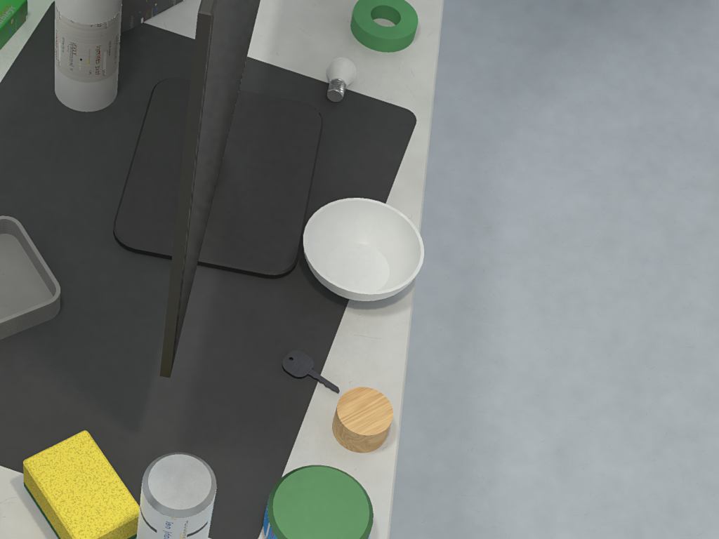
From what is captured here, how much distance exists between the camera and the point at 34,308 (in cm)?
129.4

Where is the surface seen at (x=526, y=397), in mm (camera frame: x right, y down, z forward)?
(237, 182, 2169)

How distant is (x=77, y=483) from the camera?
3.886 feet

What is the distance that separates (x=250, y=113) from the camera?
149.0cm

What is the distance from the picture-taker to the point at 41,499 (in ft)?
3.90

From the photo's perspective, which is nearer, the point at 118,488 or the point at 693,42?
the point at 118,488

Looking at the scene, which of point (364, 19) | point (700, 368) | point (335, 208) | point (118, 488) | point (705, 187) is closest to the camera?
point (118, 488)

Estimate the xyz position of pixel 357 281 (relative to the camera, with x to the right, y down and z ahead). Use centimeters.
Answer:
(-0.2, 1.1, 139.2)

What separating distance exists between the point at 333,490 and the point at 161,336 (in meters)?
0.22

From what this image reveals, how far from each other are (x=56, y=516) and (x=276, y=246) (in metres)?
0.34

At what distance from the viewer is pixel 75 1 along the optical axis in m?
1.36

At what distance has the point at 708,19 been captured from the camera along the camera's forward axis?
2.74 meters

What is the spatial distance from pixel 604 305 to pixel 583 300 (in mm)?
33

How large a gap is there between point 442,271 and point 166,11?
82.6 cm

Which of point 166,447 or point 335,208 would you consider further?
point 335,208

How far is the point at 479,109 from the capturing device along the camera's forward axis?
2505 mm

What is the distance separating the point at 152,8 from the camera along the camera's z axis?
5.087 feet
